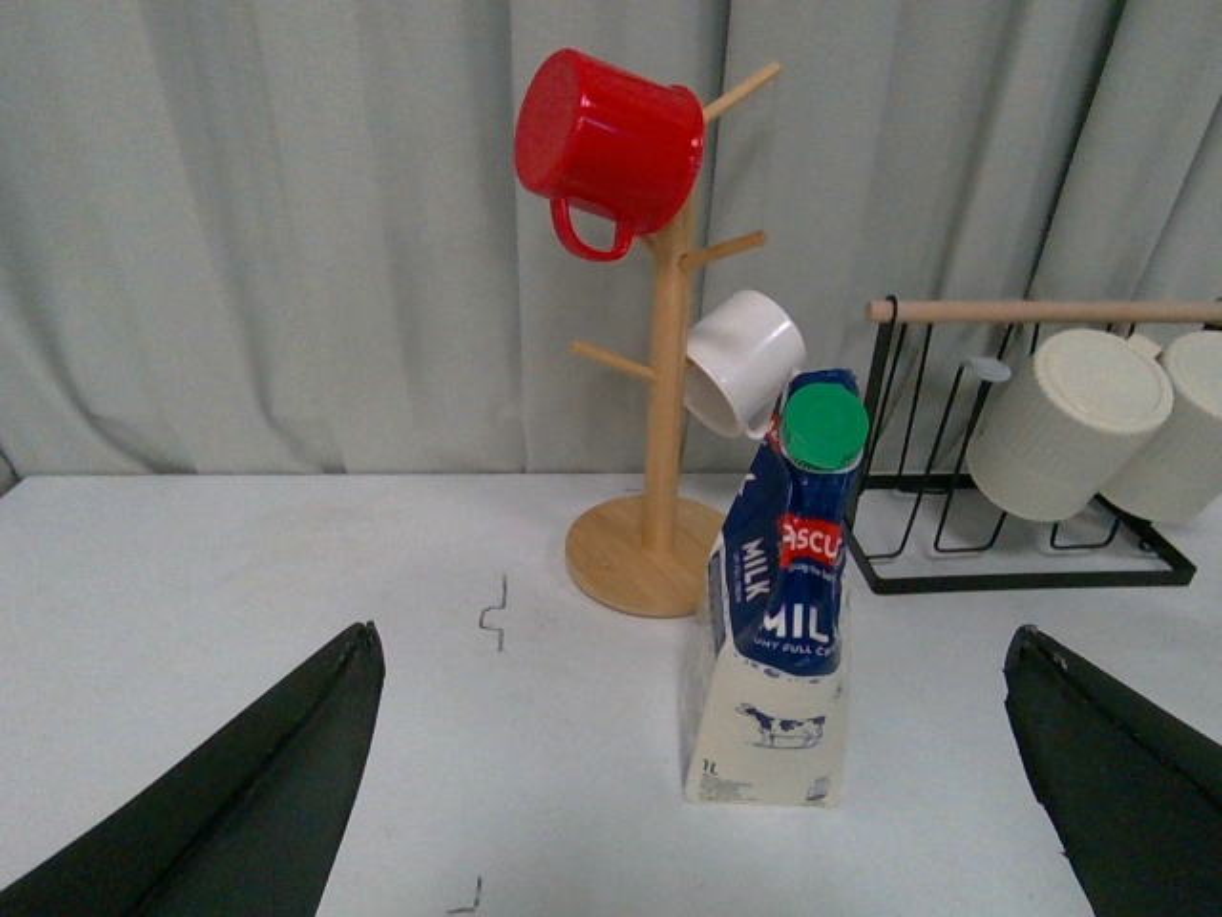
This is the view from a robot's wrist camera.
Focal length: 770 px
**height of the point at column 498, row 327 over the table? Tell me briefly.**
It's 0.139 meters up.

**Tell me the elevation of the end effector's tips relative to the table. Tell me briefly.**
The tips are 0.254 meters up.

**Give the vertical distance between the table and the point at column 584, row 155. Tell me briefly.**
Its height is 0.273 meters.

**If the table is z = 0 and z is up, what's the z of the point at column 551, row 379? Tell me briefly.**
It's 0.099 meters up.

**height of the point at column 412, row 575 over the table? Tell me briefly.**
It's 0.000 meters up.

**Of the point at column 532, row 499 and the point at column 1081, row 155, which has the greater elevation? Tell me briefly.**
It's the point at column 1081, row 155.

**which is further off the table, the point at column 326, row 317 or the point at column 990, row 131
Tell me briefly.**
It's the point at column 990, row 131.

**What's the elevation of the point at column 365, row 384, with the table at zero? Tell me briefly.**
Its height is 0.095 meters.

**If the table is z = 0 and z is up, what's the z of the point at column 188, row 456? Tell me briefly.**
It's 0.024 meters up.

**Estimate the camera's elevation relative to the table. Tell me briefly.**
It's 0.324 meters up.

